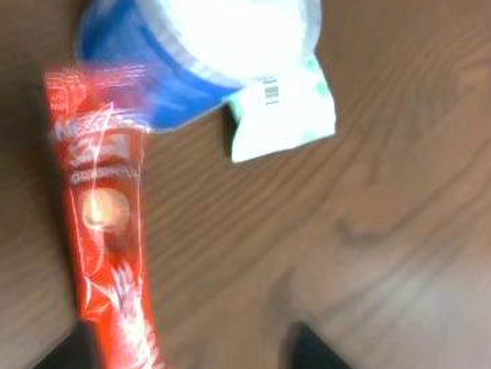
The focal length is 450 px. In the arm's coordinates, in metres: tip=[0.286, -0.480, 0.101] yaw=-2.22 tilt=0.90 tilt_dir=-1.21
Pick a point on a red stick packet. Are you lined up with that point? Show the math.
Red stick packet: at (96, 104)
Where the gripper would land if lowered straight down: (49, 327)
Offset right in the image ≈ -0.005 m, ignoring height (the point only appears right of the landing spot because of the viewpoint)
Offset up in the image ≈ 0.076 m
Image right, in the arm's axes = (cos(yaw), sin(yaw)) = (cos(-2.22), sin(-2.22)) = (-0.605, -0.797)
Image up, in the arm's axes = (-sin(yaw), cos(yaw)) = (0.797, -0.605)
Move = offset right × image right + offset up × image up = -0.005 × (-0.605, -0.797) + 0.076 × (0.797, -0.605) = (0.064, -0.042) m
New position = tip + move = (0.286, -0.480) + (0.064, -0.042) = (0.350, -0.522) m
Distance to move = √(0.064² + (-0.042)²) = 0.077 m
Lined up (within 0.02 m)? 0.077 ≥ 0.02, so no
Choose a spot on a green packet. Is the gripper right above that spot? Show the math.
Green packet: at (283, 107)
Where the gripper would land if lowered straight down: (49, 327)
Offset right in the image ≈ 0.109 m
Offset up in the image ≈ 0.116 m
Image right, in the arm's axes = (cos(yaw), sin(yaw)) = (cos(-2.22), sin(-2.22)) = (-0.605, -0.797)
Image up, in the arm's axes = (-sin(yaw), cos(yaw)) = (0.797, -0.605)
Move = offset right × image right + offset up × image up = 0.109 × (-0.605, -0.797) + 0.116 × (0.797, -0.605) = (0.027, -0.157) m
New position = tip + move = (0.286, -0.480) + (0.027, -0.157) = (0.313, -0.637) m
Distance to move = √(0.027² + (-0.157)²) = 0.159 m
Lined up (within 0.02 m)? 0.159 ≥ 0.02, so no
